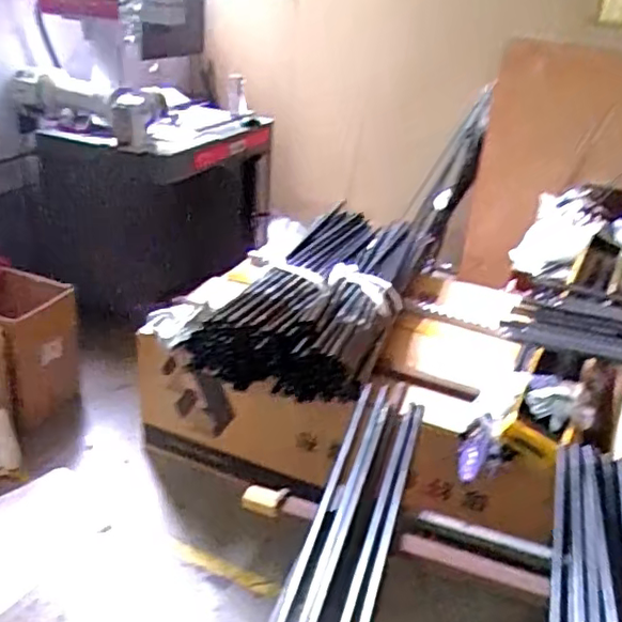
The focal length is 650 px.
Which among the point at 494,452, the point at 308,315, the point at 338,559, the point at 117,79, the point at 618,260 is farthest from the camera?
the point at 117,79

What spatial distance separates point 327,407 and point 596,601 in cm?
70.0

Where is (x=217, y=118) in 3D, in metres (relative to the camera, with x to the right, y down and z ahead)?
(-0.342, -0.705, 2.384)

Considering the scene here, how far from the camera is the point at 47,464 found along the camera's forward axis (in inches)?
71.18

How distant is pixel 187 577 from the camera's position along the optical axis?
1551 millimetres

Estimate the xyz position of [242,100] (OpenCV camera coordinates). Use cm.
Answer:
(-25.4, -77.3, 239.8)

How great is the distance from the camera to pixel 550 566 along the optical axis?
107.1 cm

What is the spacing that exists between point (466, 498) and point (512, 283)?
2.960ft

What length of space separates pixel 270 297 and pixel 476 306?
2.080 feet

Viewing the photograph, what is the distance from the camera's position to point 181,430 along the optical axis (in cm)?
179.5

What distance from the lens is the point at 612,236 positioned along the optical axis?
2245 millimetres

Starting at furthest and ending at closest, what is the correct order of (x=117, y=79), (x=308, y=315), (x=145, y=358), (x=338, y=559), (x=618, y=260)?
(x=117, y=79) → (x=618, y=260) → (x=145, y=358) → (x=308, y=315) → (x=338, y=559)

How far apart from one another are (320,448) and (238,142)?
1.28 metres

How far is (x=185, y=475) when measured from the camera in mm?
1854

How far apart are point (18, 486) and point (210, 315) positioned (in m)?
0.69

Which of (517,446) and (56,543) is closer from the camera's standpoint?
(517,446)

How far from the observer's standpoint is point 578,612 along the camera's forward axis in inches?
38.75

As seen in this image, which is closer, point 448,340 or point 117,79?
point 448,340

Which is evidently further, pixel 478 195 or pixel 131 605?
pixel 478 195

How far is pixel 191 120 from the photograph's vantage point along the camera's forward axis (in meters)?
2.38

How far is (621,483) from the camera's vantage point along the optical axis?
1.17m

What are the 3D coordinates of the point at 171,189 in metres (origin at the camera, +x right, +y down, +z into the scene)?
(-0.606, -0.527, 2.833)

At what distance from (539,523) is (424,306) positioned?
0.70m
